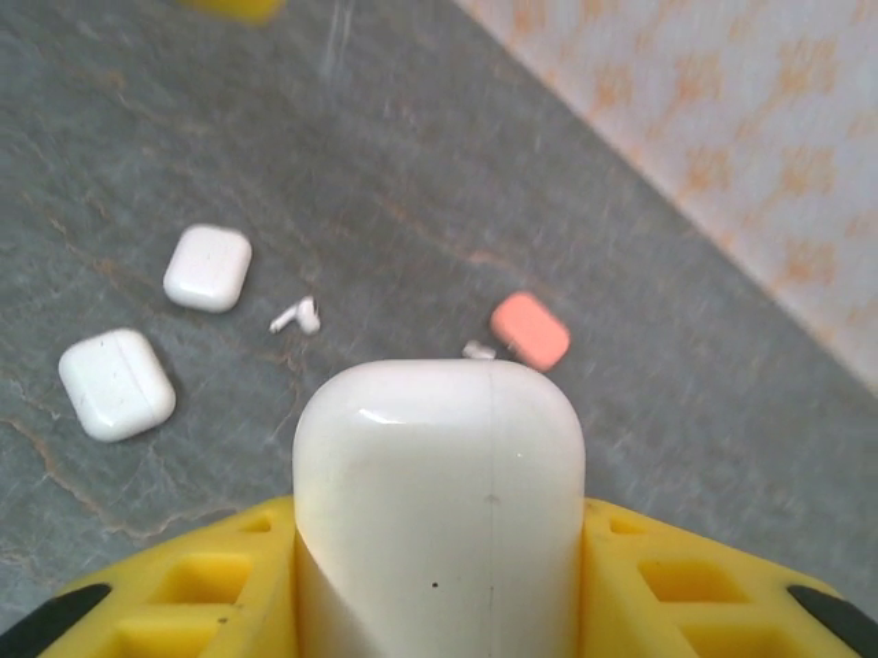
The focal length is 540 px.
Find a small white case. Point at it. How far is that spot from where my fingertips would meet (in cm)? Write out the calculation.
Where the fingertips would meet: pixel (446, 526), depth ≈ 9.3 cm
Small white case: pixel (114, 380), depth ≈ 27.9 cm
Forward = object depth − fingertip depth = 27.9 − 9.3 = 18.6 cm
Right of the fingertips ≈ -17.3 cm
Down from the fingertips ≈ -0.6 cm
Distance = √(forward² + right² + down²) = √(18.6² + (-17.3)² + (-0.6)²) = 25.4 cm
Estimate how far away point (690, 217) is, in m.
0.589
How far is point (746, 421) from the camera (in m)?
0.449
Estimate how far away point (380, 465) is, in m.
0.074
